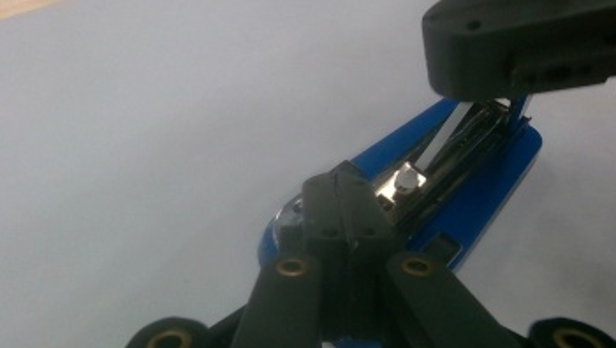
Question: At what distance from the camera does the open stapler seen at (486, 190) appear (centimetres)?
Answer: 15.2 cm from the camera.

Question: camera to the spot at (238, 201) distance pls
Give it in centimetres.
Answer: 15.3 cm, roughly.

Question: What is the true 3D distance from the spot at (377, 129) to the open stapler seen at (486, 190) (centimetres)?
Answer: I'd say 5.8 cm.

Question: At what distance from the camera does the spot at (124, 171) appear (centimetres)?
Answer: Estimated at 15.6 cm.

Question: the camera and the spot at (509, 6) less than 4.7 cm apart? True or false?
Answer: false

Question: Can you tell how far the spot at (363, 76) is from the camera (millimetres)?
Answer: 211 mm.

